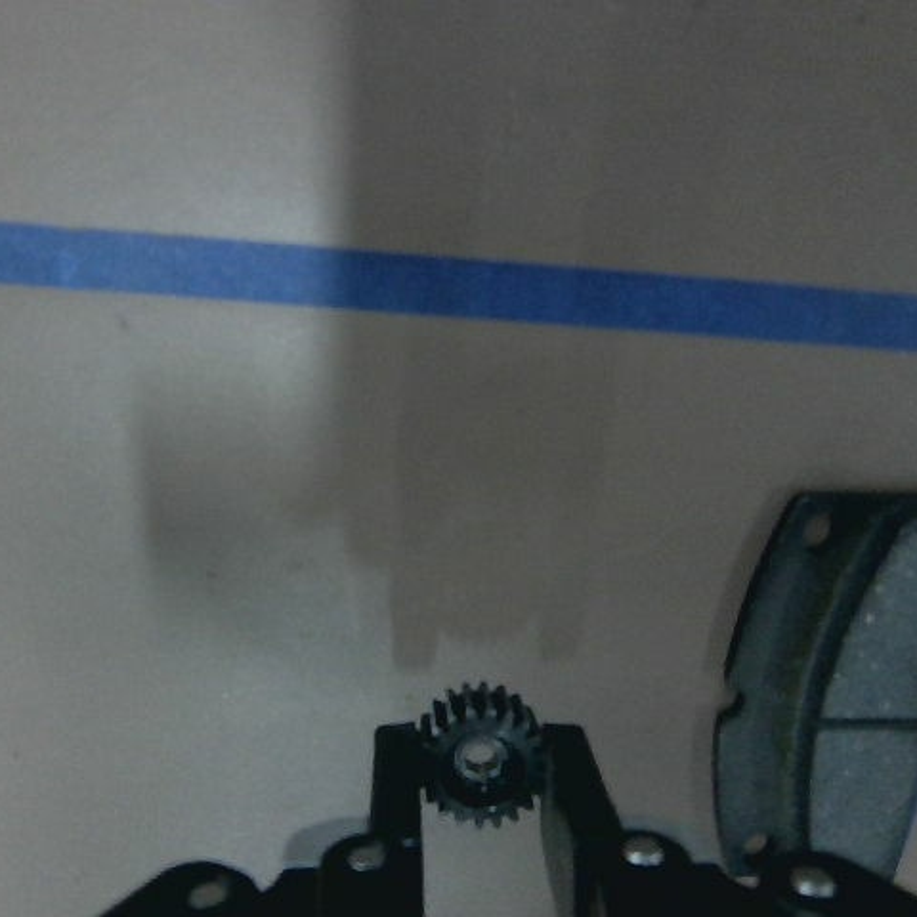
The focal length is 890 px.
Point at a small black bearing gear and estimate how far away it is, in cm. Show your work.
Location: (478, 734)
Edge pixels: (427, 760), (541, 749)
Apparent span = √((541 − 427)² + (760 − 749)²) = 115 px
Real span ≈ 1.9 cm
Distance = focal length × real span / apparent span = 890 × 1.9 / 115 = 14.7 cm
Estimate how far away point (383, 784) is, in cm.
13.3
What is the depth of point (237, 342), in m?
0.153
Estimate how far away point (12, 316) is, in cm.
14.9
